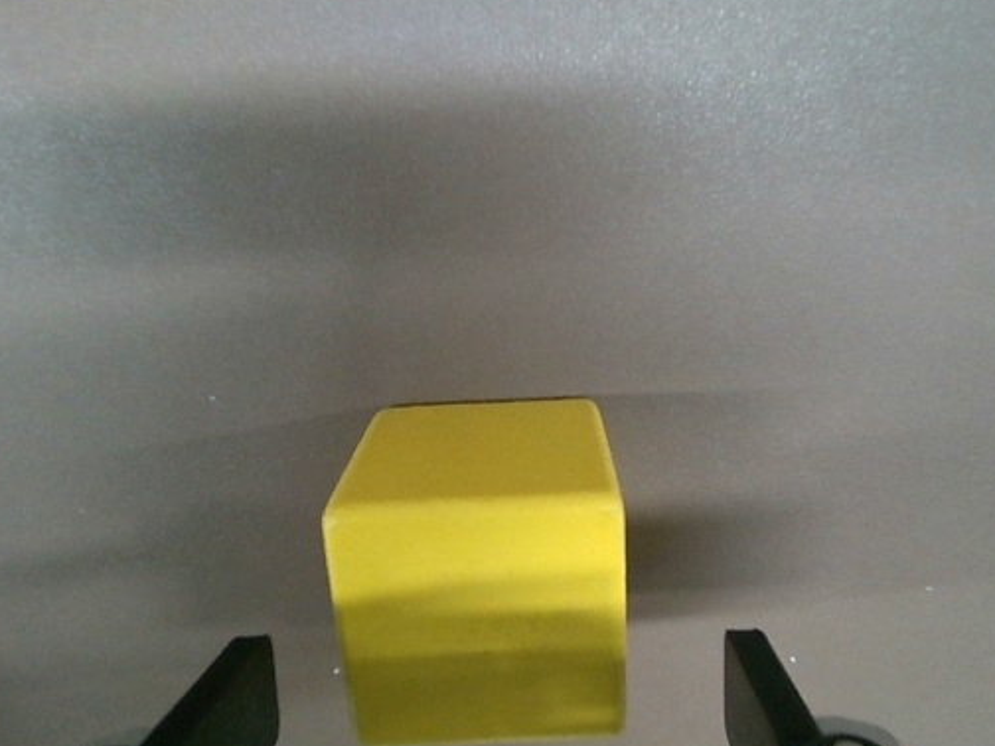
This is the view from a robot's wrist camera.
My hand camera: how far up or down to the yellow block at x=474, y=522 from my aim?
4.1 centimetres up
Camera-to-yellow block at x=474, y=522 range?
~11.7 centimetres
